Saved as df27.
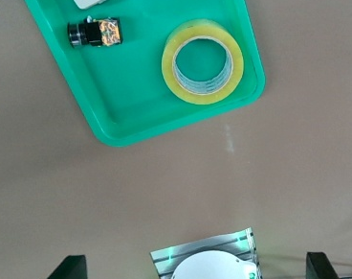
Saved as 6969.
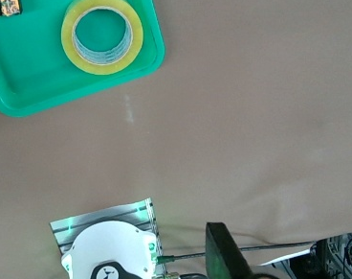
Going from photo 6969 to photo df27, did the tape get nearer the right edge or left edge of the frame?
Right edge
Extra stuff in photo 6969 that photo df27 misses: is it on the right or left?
Right
